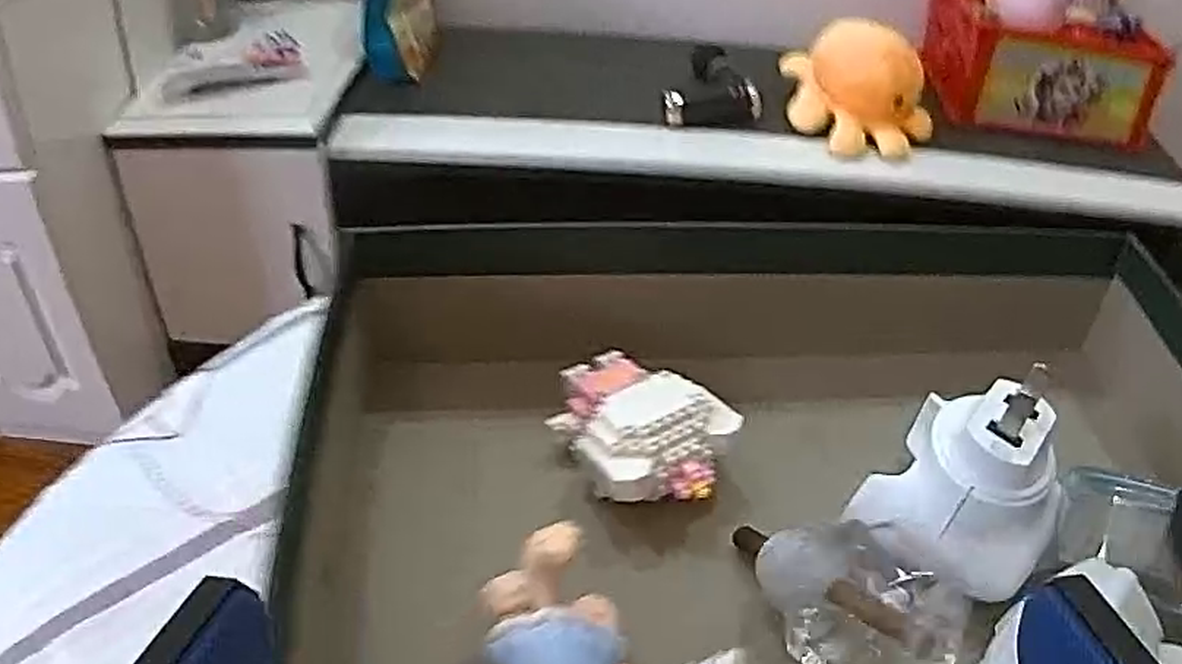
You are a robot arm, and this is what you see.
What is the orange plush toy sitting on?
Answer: It is sitting on a dark surface with a white front edge.
please estimate depth for the block model at 648,427
Answer: 9.9 in
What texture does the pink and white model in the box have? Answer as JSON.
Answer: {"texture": "studded, blocky"}
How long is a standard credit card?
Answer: A standard credit card is about 85.6 millimetres long.
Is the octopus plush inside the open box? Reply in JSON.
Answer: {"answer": "no"}
width of the block model at 648,427?
Answer: 2.0 in
